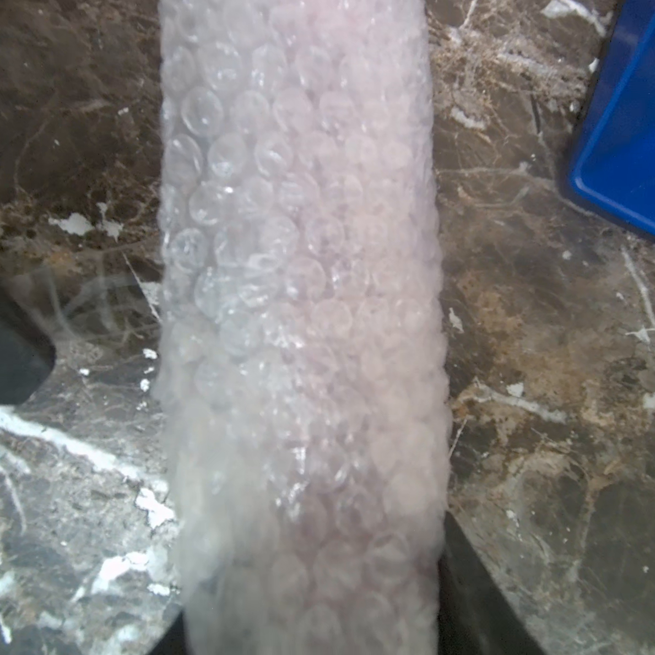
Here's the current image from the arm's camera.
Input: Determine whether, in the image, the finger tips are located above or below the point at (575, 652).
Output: above
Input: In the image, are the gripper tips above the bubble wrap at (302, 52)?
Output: no
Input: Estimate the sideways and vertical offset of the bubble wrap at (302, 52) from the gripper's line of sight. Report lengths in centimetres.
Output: 1.1cm to the left and 10.1cm up
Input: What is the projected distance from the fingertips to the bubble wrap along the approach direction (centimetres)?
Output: 3.4cm
